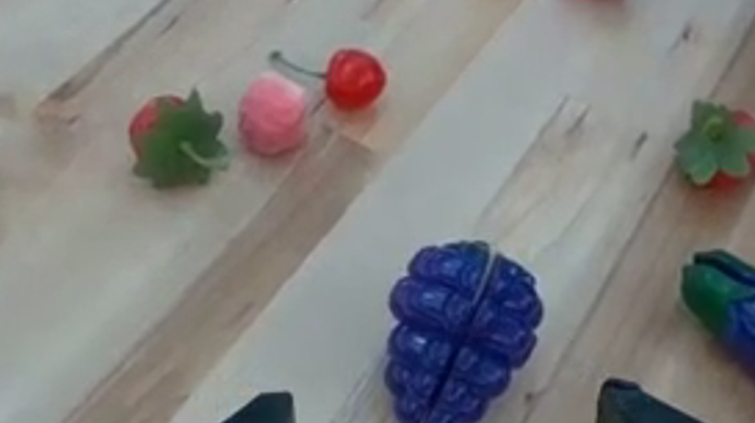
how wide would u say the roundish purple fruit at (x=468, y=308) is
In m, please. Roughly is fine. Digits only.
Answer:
0.05
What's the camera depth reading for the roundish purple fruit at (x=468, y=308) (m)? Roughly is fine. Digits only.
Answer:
0.28
